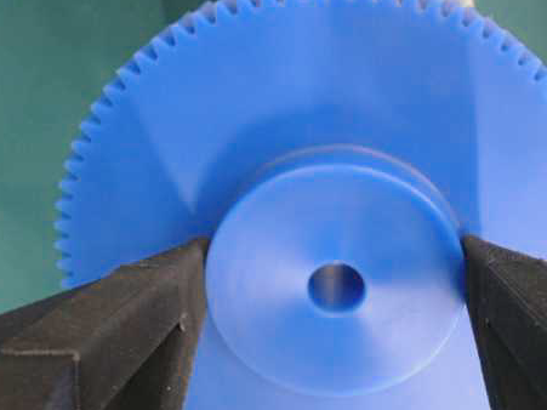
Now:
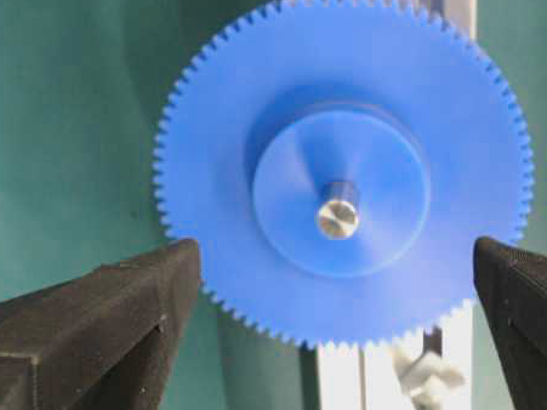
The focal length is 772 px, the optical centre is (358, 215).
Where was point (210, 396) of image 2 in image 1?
hidden
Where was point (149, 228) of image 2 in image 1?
hidden
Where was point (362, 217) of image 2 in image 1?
moved
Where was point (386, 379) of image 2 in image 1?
hidden
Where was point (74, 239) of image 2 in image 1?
hidden
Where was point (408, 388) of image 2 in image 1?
hidden
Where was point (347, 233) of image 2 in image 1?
moved
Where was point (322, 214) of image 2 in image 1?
moved
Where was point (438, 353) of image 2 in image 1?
hidden
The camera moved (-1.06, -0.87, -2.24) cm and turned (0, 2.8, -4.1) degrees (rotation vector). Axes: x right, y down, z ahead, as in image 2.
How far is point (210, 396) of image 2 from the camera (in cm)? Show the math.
Match in image 1: hidden, so can't triangulate
Depth ≈ 34.5 cm
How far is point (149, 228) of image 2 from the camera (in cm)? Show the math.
Match in image 1: hidden, so can't triangulate
Depth ≈ 31.9 cm
